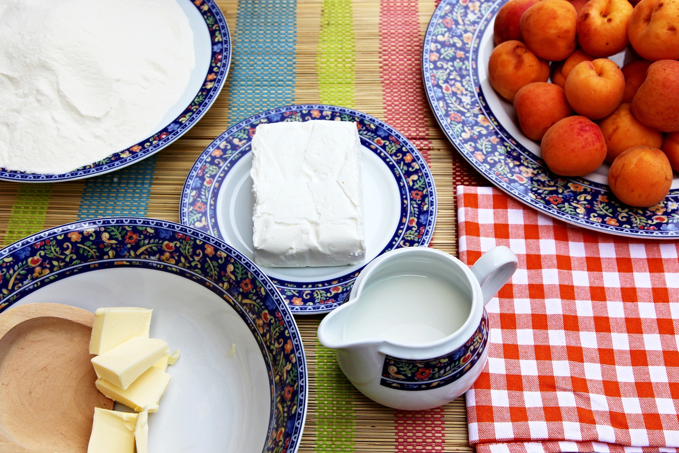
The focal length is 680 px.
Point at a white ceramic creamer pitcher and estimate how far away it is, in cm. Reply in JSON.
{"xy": [417, 324], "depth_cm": 48.0}
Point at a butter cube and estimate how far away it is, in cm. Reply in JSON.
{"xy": [129, 360], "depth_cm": 46.9}
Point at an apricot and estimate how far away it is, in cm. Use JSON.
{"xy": [573, 147], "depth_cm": 55.5}
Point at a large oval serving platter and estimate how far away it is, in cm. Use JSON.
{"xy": [381, 200], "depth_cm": 58.8}
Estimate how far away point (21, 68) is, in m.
0.621
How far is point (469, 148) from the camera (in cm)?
60.2
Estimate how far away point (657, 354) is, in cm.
52.3
